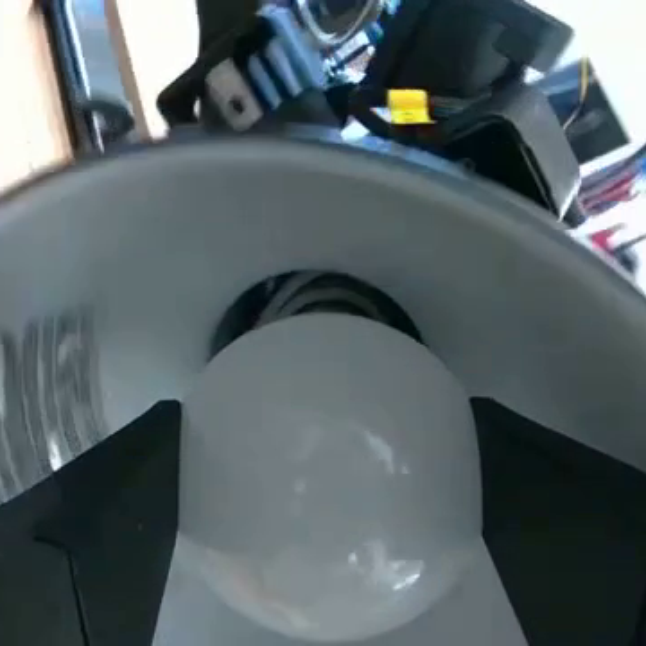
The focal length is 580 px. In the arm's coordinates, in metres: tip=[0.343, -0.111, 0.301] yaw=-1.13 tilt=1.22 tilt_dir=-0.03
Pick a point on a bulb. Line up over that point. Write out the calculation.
Bulb: pixel (325, 472)
Spot straight below the gripper: (329, 424)
Offset right in the image ≈ -0.010 m
Offset up in the image ≈ -0.015 m
Image right, in the arm's axes = (cos(yaw), sin(yaw)) = (cos(-1.13), sin(-1.13)) = (0.427, -0.904)
Image up, in the arm's axes = (-sin(yaw), cos(yaw)) = (0.904, 0.427)
Move = offset right × image right + offset up × image up = -0.010 × (0.427, -0.904) + (-0.015) × (0.904, 0.427) = (-0.018, 0.003) m
Goal = tip + move = (0.343, -0.111) + (-0.018, 0.003) = (0.325, -0.108) m
Length of the move = √((-0.018)² + 0.003²) = 0.018 m
Lined up to begin with (within 0.02 m)? 0.018 < 0.02, so yes
